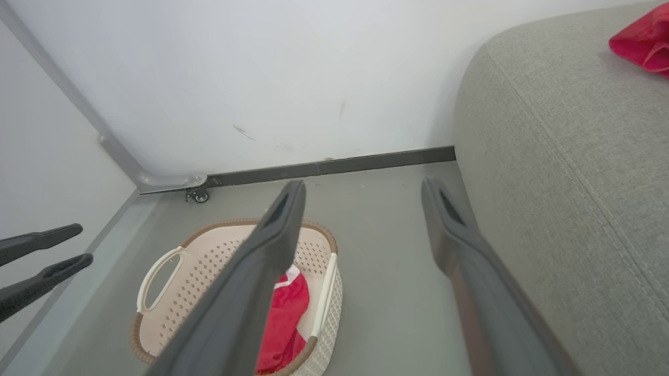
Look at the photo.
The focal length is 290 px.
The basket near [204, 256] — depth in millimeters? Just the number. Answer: 546
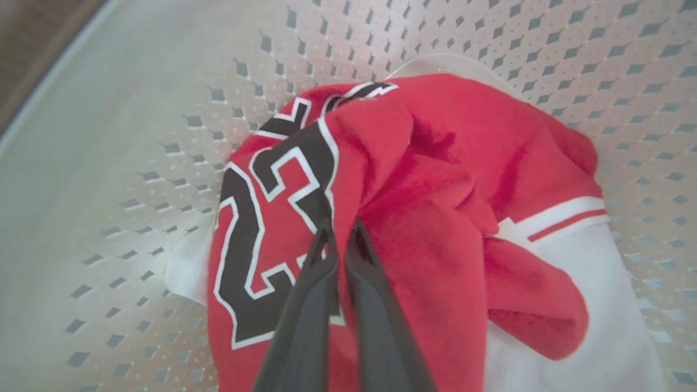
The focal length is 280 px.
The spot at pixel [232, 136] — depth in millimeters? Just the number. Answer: 120
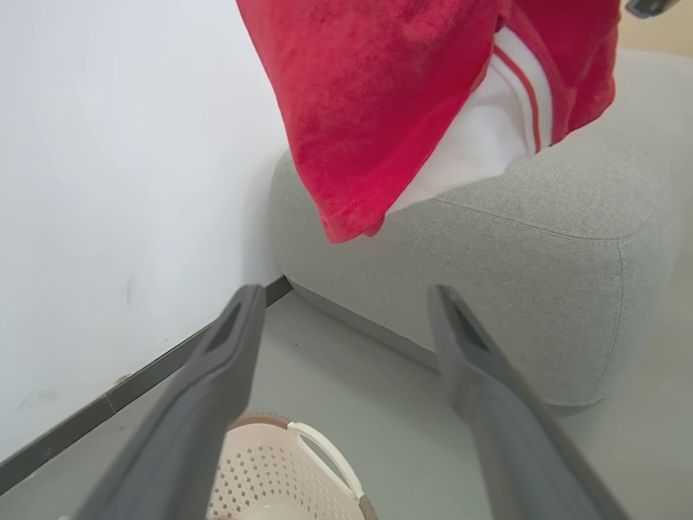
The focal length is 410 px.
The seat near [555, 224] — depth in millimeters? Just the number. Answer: 411
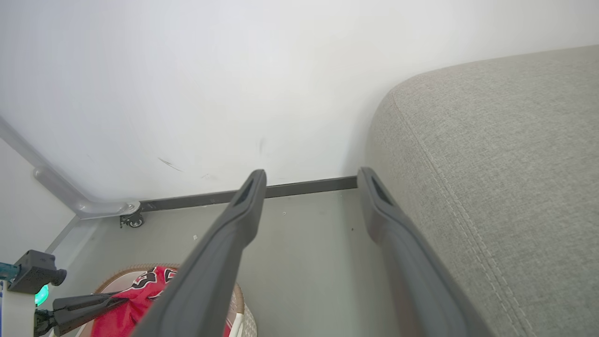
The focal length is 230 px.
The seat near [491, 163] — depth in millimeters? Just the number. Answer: 181
